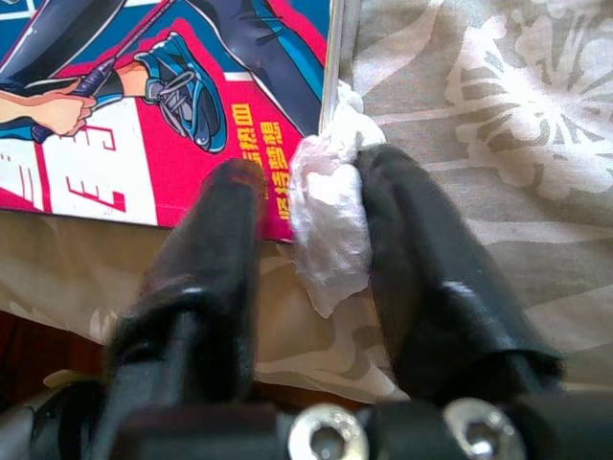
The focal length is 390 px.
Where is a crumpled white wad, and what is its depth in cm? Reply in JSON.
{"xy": [326, 224], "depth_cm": 9.7}
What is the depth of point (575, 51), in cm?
9.5
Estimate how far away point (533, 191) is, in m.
0.100
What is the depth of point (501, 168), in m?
0.101
